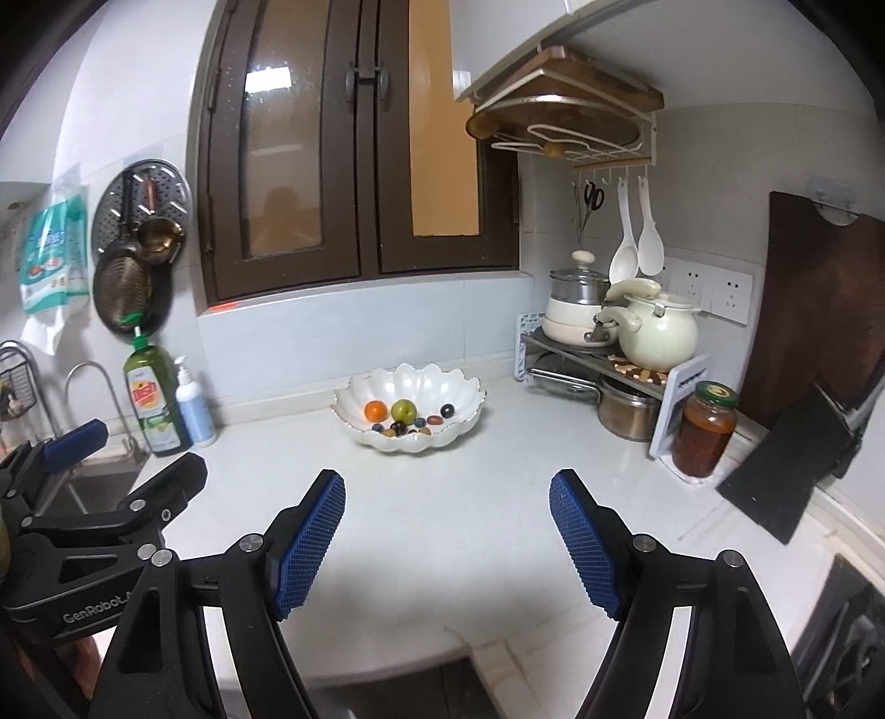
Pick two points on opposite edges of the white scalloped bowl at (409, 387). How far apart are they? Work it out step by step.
Physical size ~ 27.6 cm
Opposite edges: (333, 407), (481, 410)
Size in the image = sqrt((481 - 333)**2 + (410 - 407)**2) = 148 px
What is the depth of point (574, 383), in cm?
65.9
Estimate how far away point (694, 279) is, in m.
0.52
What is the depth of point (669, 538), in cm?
35.2
